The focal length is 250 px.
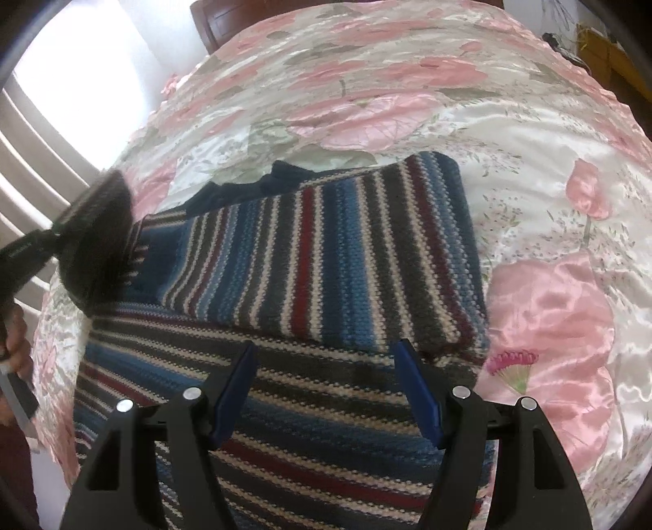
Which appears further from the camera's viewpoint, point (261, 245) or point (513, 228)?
point (261, 245)

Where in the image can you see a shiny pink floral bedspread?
(550, 285)

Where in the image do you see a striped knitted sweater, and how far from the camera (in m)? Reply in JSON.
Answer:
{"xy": [317, 260], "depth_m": 0.206}

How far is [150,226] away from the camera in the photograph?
328 mm

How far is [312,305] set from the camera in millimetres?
185

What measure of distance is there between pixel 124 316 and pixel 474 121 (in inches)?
20.07

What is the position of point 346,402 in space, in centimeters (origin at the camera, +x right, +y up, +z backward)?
(1.4, -8.1, -14.7)

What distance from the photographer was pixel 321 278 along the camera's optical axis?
196 mm

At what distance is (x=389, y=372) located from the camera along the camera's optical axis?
0.478 ft

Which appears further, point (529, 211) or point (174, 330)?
point (174, 330)

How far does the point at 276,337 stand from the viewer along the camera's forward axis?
18.7 cm

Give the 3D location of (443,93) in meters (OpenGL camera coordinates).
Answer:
(0.171, 0.267, -0.260)

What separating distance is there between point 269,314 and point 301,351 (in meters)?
0.039

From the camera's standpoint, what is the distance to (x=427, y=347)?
0.138m

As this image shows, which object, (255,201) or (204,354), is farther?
(255,201)

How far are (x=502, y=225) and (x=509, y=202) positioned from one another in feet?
0.089

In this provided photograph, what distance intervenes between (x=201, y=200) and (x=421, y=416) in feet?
1.176

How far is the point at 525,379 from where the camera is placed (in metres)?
0.109

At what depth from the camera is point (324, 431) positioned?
141mm
